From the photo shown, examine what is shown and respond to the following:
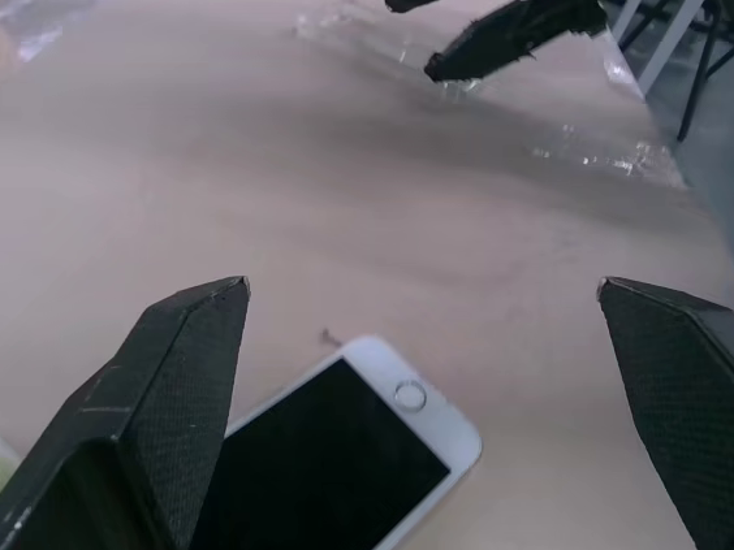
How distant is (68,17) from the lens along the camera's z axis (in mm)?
268

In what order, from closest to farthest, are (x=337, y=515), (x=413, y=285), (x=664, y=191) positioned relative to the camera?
(x=337, y=515) < (x=413, y=285) < (x=664, y=191)

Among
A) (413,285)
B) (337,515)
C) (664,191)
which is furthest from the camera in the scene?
(664,191)

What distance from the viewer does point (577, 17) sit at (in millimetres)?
223

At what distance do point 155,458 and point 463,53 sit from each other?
231mm

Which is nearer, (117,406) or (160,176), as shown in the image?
(117,406)

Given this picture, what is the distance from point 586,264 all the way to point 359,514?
0.139 meters

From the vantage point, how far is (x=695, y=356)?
71mm

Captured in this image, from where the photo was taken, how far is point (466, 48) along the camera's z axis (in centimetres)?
24.0

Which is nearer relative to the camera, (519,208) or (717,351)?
(717,351)

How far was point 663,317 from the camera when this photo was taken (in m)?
0.079

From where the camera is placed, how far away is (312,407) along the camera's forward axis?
16.1 centimetres

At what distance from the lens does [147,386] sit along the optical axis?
0.204ft

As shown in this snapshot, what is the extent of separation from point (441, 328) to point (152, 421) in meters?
0.133

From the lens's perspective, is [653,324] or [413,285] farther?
[413,285]

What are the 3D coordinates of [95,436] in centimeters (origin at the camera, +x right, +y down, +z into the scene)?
(-3.0, 1.8, 5.6)

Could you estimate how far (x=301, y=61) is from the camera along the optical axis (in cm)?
28.0

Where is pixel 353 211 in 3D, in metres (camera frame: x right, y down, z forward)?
(-0.006, -0.026, 0.214)

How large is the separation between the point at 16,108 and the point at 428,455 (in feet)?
0.737

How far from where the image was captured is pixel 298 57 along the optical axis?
0.281 meters

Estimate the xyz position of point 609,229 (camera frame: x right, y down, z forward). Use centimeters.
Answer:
(11.0, -2.1, 23.1)

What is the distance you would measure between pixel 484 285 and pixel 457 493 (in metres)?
0.081

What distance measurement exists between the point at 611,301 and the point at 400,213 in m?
0.130
